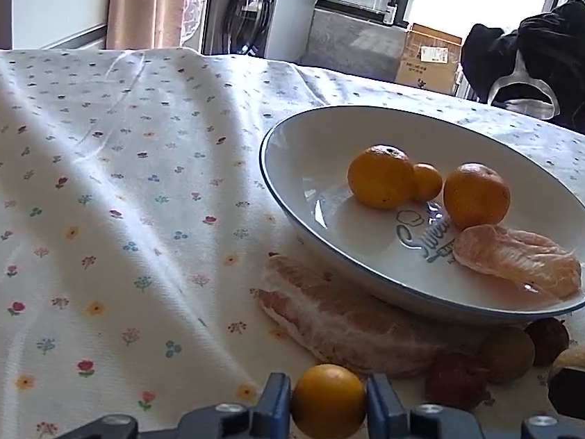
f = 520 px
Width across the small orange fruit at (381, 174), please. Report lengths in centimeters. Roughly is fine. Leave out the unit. 4
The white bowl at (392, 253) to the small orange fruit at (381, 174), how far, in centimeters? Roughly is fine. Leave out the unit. 5
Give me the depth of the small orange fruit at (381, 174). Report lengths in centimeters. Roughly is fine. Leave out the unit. 29
